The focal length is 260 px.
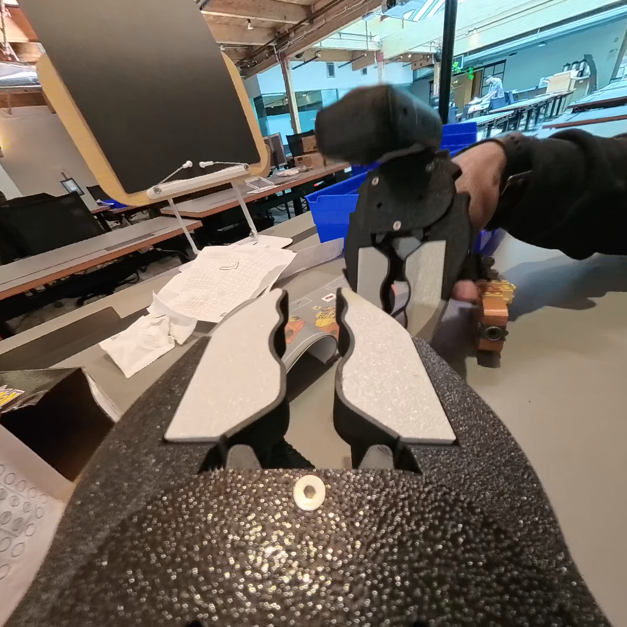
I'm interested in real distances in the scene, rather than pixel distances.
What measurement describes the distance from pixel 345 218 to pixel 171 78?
1.394ft

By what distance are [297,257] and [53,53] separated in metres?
0.485

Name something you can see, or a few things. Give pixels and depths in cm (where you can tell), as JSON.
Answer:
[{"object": "white stand", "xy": [199, 180], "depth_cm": 52.2}, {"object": "black box", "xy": [51, 407], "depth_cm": 18.8}, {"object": "open instruction booklet", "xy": [315, 325]}]

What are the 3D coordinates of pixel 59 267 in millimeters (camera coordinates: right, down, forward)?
(-1288, -234, 1333)

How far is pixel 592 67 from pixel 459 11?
2423 millimetres

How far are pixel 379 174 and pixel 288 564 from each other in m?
0.225

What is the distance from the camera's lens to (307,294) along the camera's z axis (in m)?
0.389

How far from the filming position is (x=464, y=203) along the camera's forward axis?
6.79 inches

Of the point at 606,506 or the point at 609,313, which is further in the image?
the point at 609,313

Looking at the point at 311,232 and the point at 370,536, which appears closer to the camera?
the point at 370,536

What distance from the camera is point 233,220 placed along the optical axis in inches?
74.00

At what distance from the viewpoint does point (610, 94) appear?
337.8 cm

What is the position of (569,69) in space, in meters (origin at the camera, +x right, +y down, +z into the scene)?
(4.148, -3.957, 4.270)

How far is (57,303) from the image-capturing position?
2.858 meters

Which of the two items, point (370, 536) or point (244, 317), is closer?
point (370, 536)

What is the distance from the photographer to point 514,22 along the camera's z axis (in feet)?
14.763

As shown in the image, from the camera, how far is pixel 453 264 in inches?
6.96

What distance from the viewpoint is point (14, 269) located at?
1.464m
